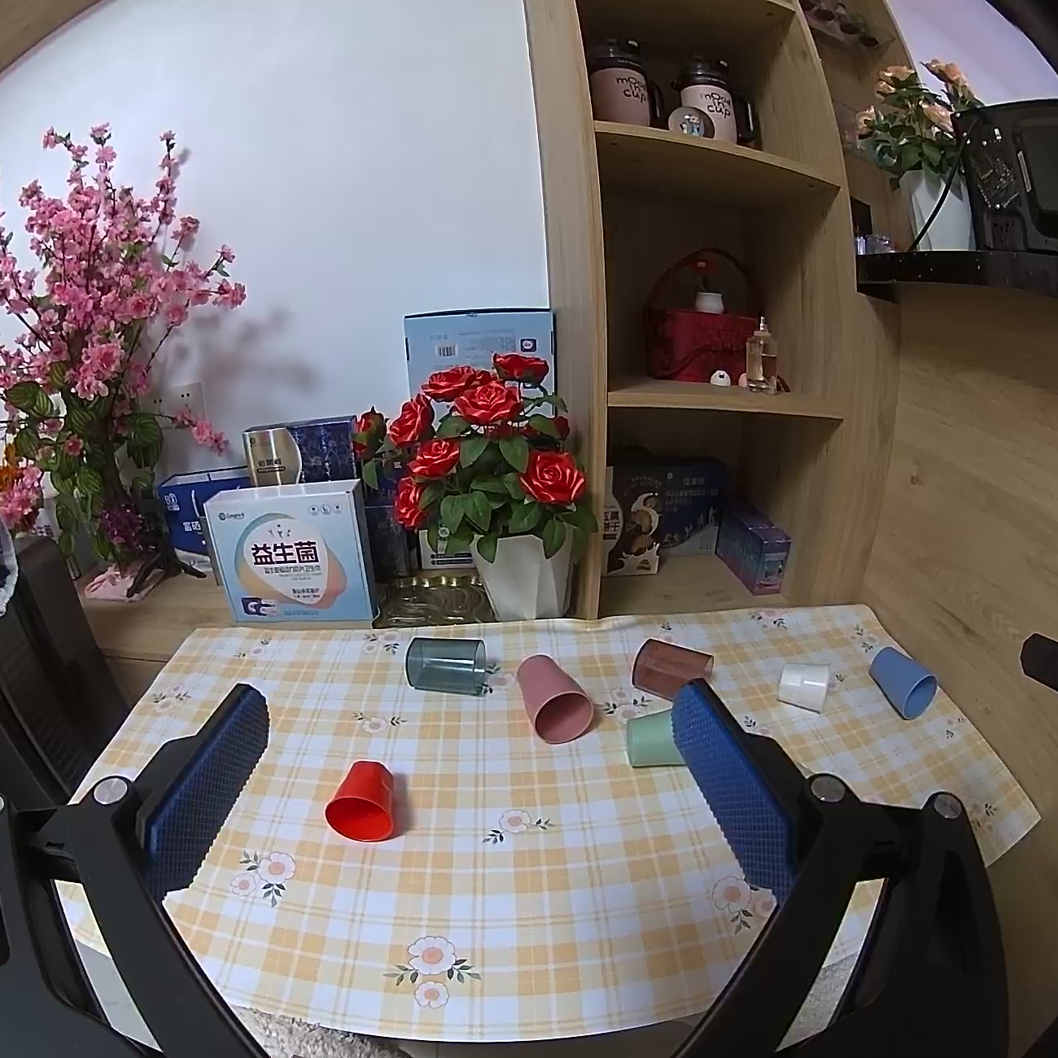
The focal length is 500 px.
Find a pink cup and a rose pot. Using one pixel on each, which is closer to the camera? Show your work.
Pink cup: at (549, 718), depth: about 56.6 cm
Rose pot: at (526, 585), depth: about 73.7 cm
Depths: 56.6 < 73.7
Answer: pink cup
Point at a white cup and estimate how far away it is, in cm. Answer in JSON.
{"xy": [802, 684], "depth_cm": 50.9}
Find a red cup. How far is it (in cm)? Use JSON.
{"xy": [359, 810], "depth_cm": 43.3}
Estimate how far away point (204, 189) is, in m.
0.792
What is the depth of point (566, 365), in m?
0.769
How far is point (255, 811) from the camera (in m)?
0.445
